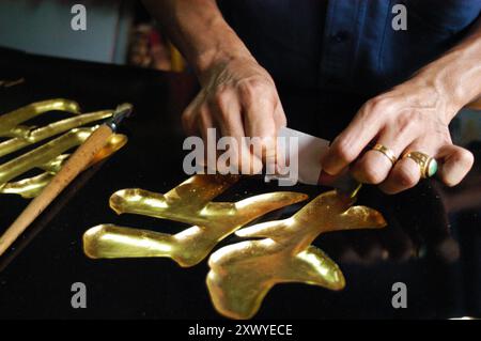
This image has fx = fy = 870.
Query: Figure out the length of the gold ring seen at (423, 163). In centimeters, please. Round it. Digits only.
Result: 2
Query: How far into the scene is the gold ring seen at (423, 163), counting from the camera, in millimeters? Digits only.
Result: 567
